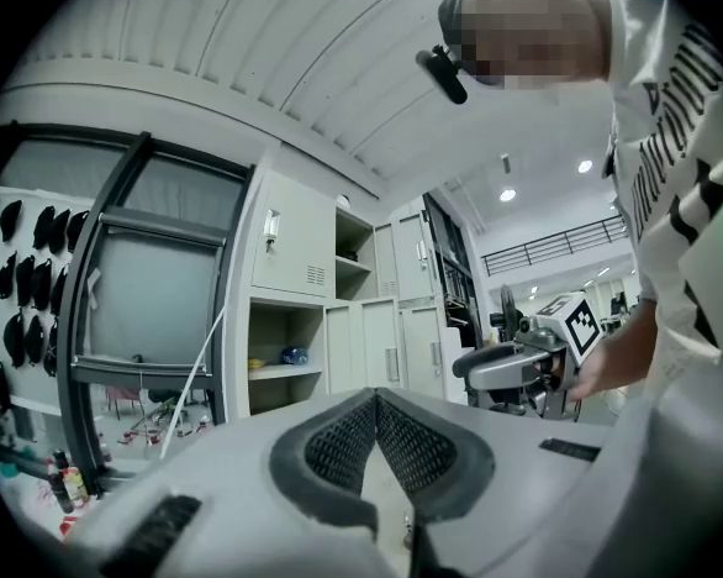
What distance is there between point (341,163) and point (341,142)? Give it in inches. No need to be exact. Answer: approx 8 inches
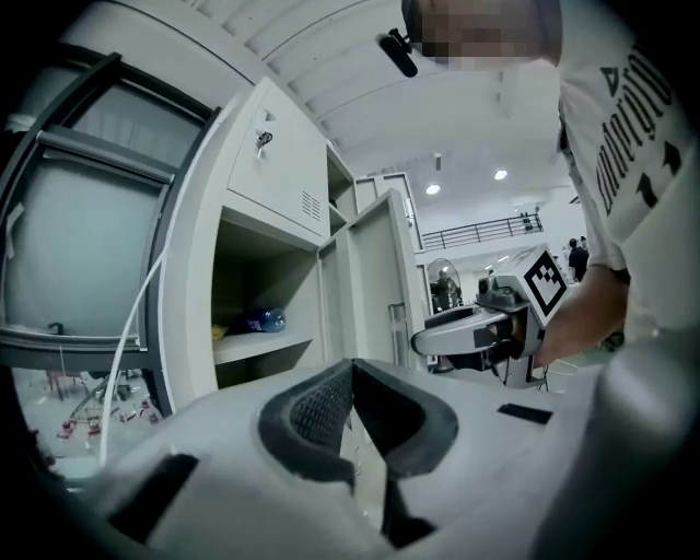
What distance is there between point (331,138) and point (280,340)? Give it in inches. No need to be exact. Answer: approx 75 inches
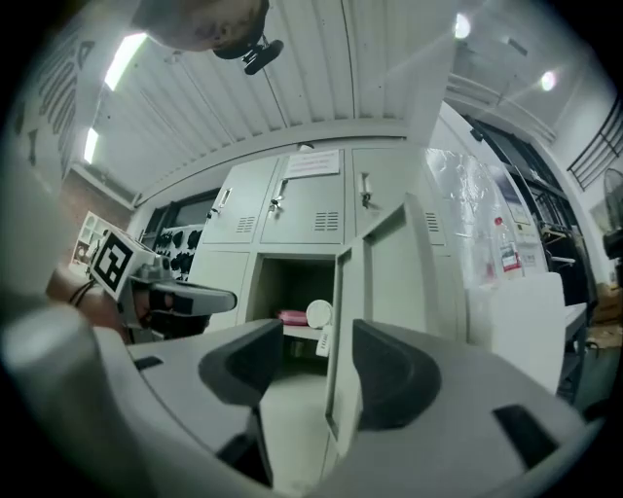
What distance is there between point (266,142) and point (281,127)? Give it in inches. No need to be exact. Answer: approx 9 inches
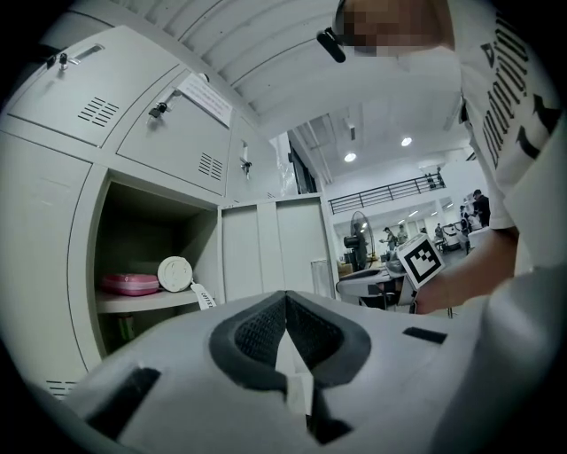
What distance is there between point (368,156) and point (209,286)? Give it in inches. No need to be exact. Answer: approx 274 inches
